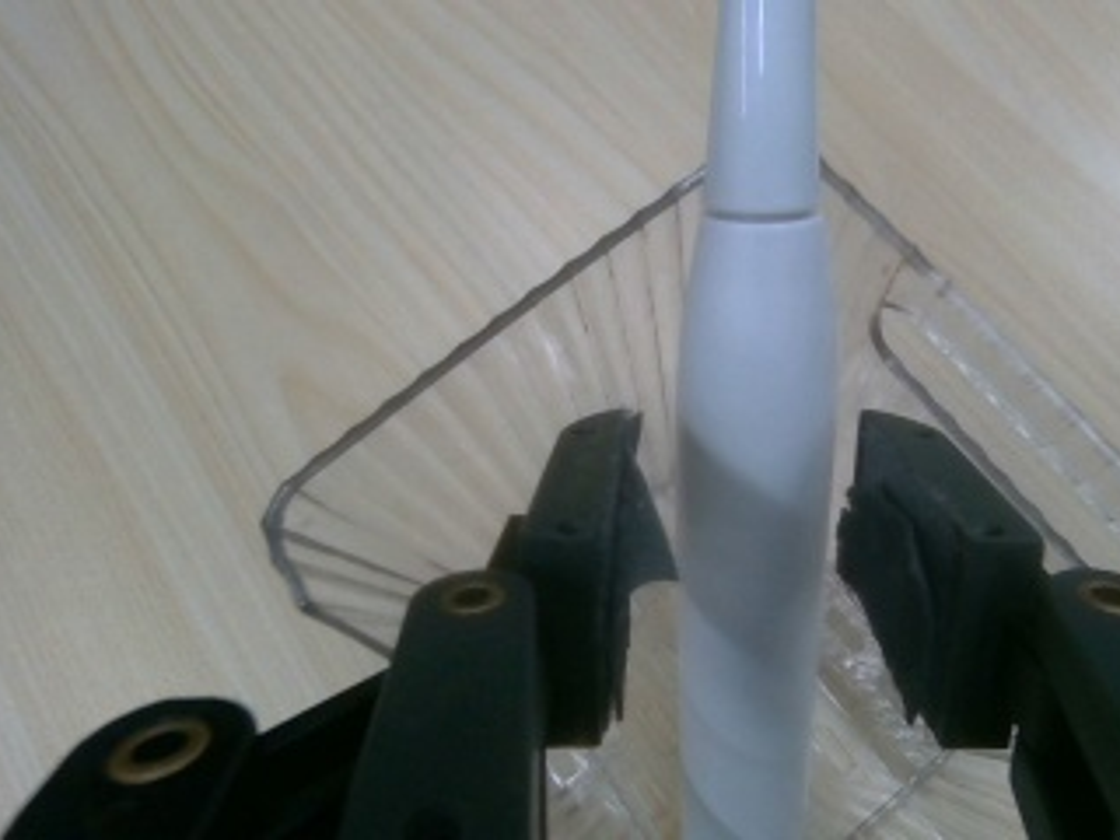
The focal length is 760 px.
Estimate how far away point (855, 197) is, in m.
0.233
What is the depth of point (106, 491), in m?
0.212
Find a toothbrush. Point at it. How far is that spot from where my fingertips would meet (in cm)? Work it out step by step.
Where the fingertips would meet: pixel (734, 464), depth ≈ 11.2 cm
Toothbrush: pixel (754, 386), depth ≈ 8.3 cm
Forward = object depth - fingertip depth = 8.3 - 11.2 = -2.9 cm
Right of the fingertips ≈ 0.0 cm
Down from the fingertips ≈ -1.0 cm
Total distance = √(forward² + right² + down²) = √((-2.9)² + 0.0² + (-1.0)²) = 3.1 cm
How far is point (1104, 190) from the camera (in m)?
0.235
